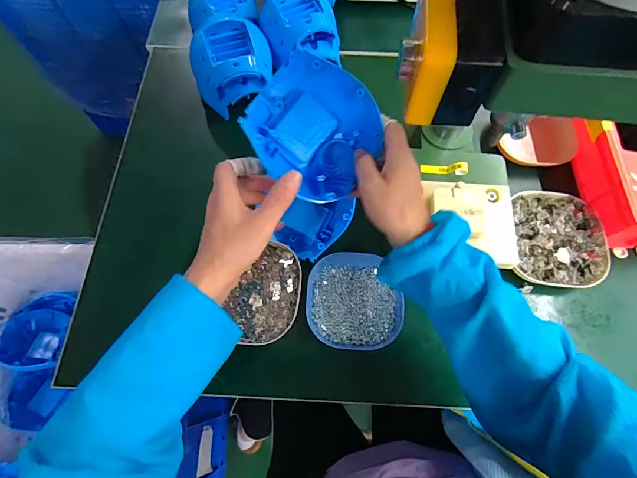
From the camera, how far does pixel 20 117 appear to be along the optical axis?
1442mm

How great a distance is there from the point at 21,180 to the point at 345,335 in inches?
57.20

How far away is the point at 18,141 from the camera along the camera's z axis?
137.1 cm

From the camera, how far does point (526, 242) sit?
19.88 inches

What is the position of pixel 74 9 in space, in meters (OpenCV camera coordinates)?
(-0.617, -0.579, 0.888)

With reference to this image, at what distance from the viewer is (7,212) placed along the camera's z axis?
121.9 cm

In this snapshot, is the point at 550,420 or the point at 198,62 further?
the point at 198,62

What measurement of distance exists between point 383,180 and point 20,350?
0.838 metres

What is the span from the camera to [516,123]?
0.311 m

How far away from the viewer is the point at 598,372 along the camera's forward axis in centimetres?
28.3

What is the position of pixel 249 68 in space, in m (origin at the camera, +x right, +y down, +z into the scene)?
(-0.107, -0.264, 0.543)

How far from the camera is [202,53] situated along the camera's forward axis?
0.535m

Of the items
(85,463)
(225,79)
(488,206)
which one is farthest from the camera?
(225,79)

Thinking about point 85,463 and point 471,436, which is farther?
point 471,436

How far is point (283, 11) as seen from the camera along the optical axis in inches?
22.27

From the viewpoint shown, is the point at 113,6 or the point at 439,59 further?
the point at 113,6

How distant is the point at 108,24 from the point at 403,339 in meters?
1.057

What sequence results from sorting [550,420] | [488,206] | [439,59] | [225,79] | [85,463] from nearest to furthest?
[439,59]
[85,463]
[550,420]
[488,206]
[225,79]

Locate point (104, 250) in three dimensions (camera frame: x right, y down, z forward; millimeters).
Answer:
(-310, 17, 510)

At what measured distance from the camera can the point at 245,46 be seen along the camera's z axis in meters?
0.555

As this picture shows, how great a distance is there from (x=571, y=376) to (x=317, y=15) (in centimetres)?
59.0

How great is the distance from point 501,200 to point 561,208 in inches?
4.81

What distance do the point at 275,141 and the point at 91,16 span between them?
88.3 centimetres
